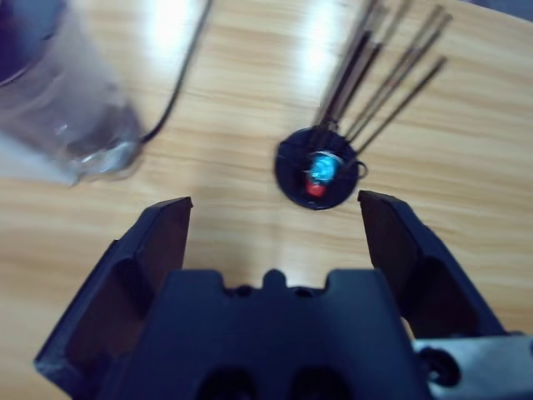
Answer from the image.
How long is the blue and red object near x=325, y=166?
about 5.3 centimetres

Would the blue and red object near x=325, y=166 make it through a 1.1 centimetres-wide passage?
no

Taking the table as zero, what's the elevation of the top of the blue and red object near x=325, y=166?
about 7.2 centimetres

